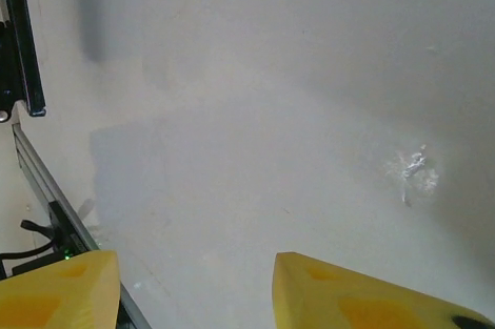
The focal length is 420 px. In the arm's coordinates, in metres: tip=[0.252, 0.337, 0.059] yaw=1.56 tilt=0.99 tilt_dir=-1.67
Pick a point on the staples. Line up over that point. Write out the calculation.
Staples: pixel (411, 168)
Where the gripper would land: (336, 205)
Offset right in the picture ≈ 0.018 m
Offset up in the picture ≈ 0.021 m
Picture right, in the arm's axes = (cos(yaw), sin(yaw)) = (cos(1.56), sin(1.56)) = (0.011, 1.000)
Picture up, in the arm's axes = (-sin(yaw), cos(yaw)) = (-1.000, 0.011)
Move = offset right × picture right + offset up × picture up = 0.018 × (0.011, 1.000) + 0.021 × (-1.000, 0.011) = (-0.021, 0.018) m
Target = tip + move = (0.252, 0.337) + (-0.021, 0.018) = (0.231, 0.355) m
Length of the move = √((-0.021)² + 0.018²) = 0.028 m
Lined up before moving (within 0.02 m)? 0.028 ≥ 0.02, so no
